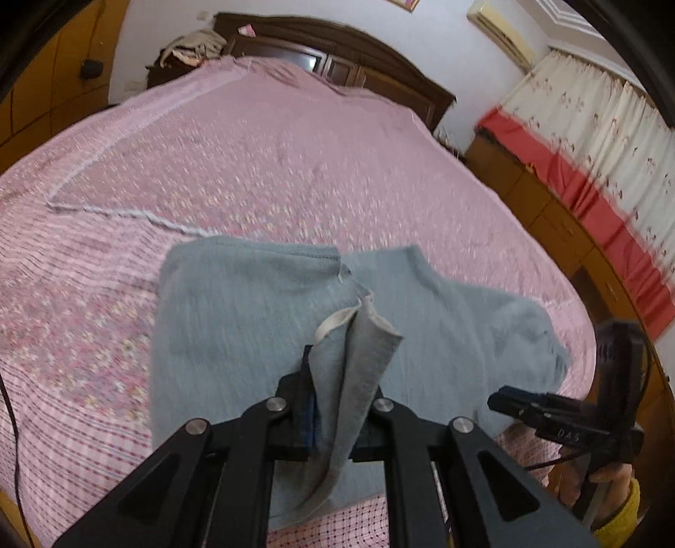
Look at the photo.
depth of the spot at (245, 134) (meters): 0.416
distance from the spot at (390, 72) to the spot at (138, 264) (meters): 2.614
distance between the spot at (402, 306) and the spot at (184, 98) (meters): 0.796
viewer distance to the spot at (239, 74) (meters): 1.037
closest to lens, the spot at (184, 98) or the spot at (390, 72): spot at (184, 98)
